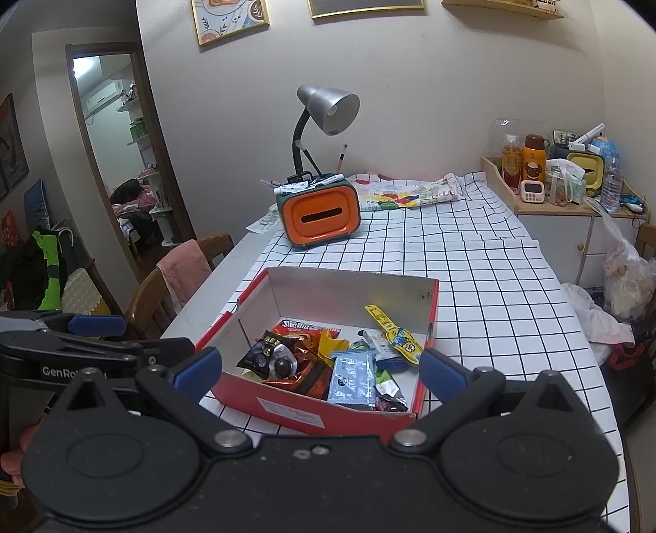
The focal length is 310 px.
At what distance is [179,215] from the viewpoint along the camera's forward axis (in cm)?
272.4

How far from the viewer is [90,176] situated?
1.595m

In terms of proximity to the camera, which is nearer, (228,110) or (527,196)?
(527,196)

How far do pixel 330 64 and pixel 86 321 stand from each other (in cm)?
104.4

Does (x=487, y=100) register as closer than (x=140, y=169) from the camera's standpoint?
Yes

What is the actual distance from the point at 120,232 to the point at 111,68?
1.841 metres

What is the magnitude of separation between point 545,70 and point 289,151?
1032mm

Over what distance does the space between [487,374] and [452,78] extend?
108.2cm

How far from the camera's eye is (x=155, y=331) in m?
0.725

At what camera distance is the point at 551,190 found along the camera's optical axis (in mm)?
679

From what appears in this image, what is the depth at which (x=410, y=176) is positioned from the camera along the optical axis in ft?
3.411

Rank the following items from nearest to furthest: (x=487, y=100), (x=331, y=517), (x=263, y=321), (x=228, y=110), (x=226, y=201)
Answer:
(x=331, y=517) < (x=263, y=321) < (x=487, y=100) < (x=228, y=110) < (x=226, y=201)

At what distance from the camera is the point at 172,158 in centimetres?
116.7

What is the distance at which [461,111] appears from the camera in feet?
2.810

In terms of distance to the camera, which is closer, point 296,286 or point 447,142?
point 296,286

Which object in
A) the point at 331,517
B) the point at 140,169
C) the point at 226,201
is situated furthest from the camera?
the point at 140,169

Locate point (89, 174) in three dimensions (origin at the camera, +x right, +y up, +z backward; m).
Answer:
(-1.636, 0.735, -1.584)

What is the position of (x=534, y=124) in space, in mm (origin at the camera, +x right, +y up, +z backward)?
(746, 543, -779)

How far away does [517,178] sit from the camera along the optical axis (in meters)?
0.753

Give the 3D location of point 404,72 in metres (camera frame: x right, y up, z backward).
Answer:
(0.276, 0.695, -0.831)

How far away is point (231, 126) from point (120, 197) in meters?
3.028

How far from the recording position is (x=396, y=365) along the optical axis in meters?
0.398
